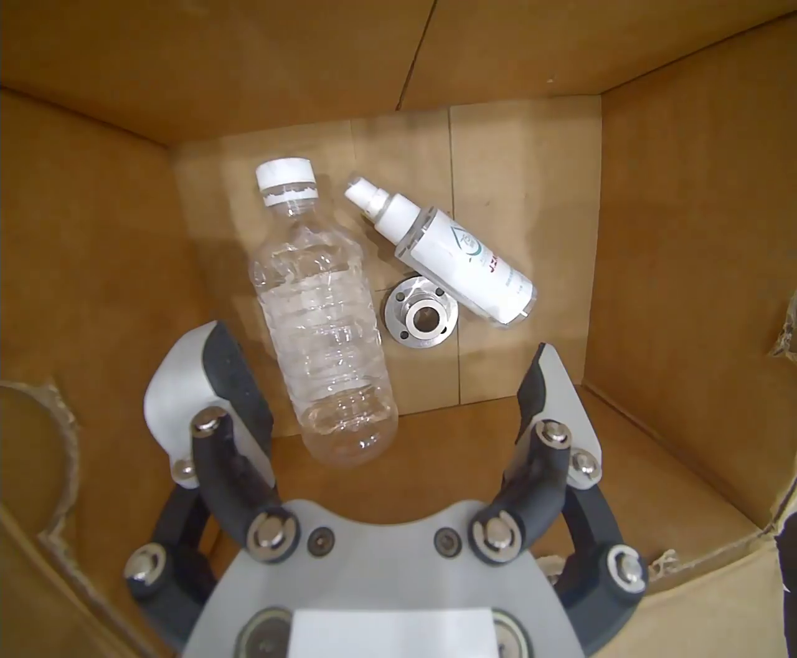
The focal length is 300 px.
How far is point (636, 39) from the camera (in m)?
0.136
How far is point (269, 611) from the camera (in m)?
0.049
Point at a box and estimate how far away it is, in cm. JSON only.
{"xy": [646, 204], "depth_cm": 18.7}
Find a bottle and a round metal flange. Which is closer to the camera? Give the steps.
Bottle: at (444, 252), depth ~ 18.2 cm
Round metal flange: at (421, 314), depth ~ 22.1 cm
Depths: 18.2 < 22.1
Closer to the camera: bottle
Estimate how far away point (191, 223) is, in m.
0.196
